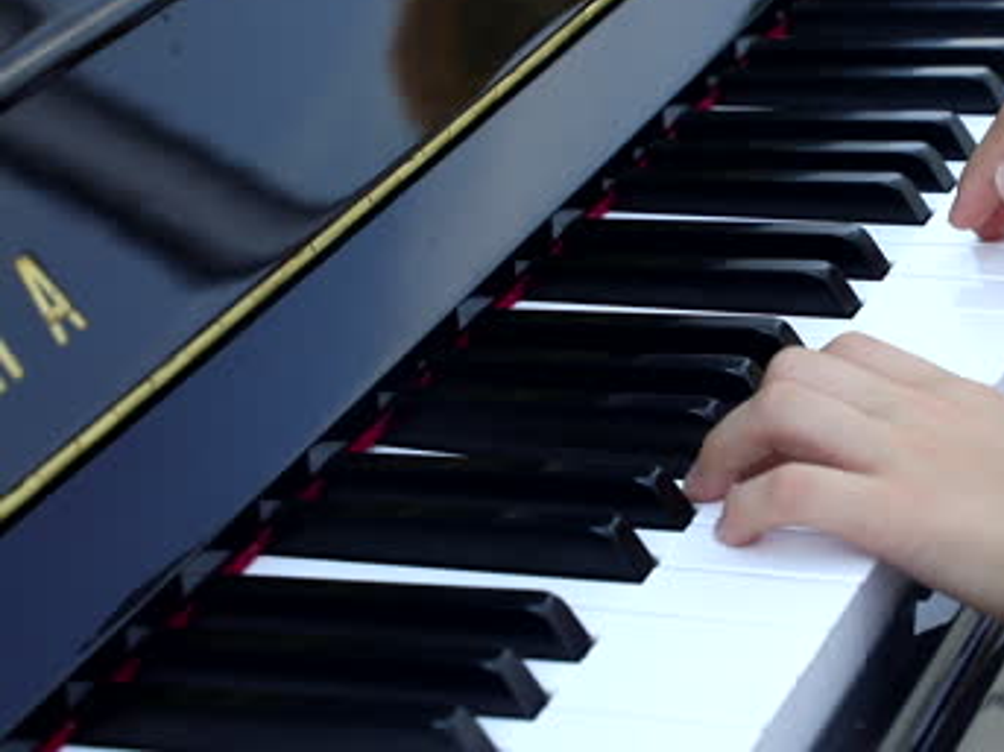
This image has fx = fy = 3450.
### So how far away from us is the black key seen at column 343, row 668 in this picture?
79.1cm.

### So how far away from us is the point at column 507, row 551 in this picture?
82.6cm.

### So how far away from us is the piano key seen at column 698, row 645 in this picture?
78.1cm.

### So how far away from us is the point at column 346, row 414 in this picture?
87.5cm.

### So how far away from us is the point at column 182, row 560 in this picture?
82.0cm.

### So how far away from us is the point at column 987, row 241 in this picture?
97.3cm.

